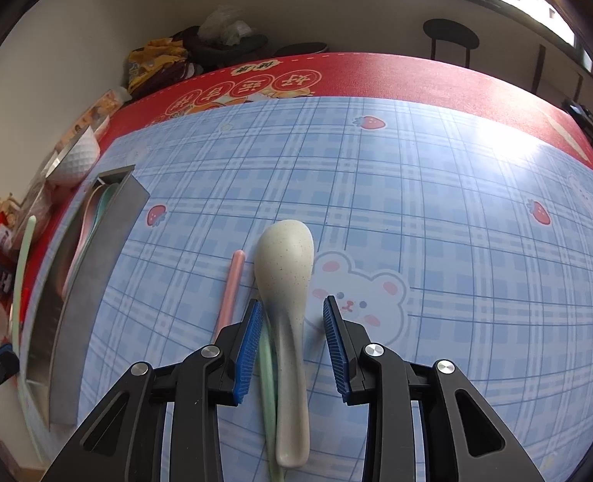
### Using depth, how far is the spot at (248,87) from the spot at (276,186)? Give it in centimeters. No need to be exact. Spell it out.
twenty-four centimetres

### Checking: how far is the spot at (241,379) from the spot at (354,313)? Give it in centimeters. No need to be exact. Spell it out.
eight centimetres

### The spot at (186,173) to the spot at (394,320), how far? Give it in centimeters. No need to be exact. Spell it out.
twenty-three centimetres

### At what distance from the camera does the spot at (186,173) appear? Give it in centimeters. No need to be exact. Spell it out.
twenty-two centimetres

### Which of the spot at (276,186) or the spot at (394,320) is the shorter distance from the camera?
the spot at (394,320)

